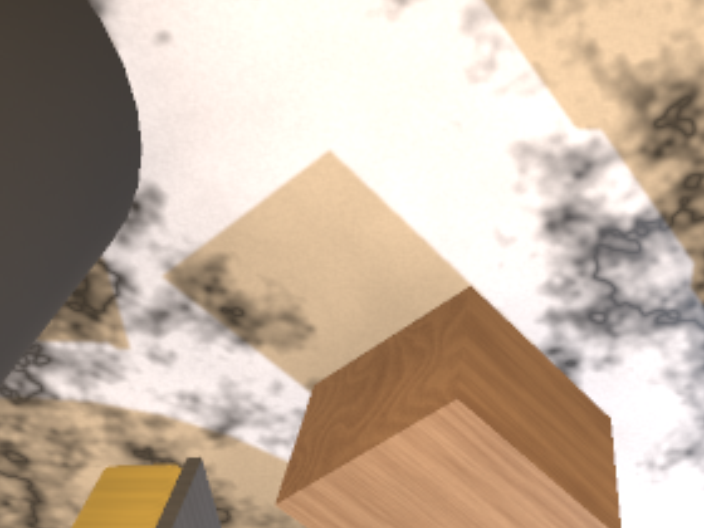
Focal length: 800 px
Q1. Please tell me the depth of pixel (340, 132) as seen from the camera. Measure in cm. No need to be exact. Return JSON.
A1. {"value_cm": 12}

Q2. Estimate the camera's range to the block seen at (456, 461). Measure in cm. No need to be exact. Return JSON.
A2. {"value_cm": 12}

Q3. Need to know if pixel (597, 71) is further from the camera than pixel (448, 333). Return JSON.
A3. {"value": false}

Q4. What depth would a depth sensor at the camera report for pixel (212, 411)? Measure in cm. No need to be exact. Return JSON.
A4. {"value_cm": 16}

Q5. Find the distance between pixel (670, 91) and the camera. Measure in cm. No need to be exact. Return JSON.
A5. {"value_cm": 11}

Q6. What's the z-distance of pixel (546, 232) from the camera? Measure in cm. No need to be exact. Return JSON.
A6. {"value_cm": 13}

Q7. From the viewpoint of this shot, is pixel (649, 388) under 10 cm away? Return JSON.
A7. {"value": false}

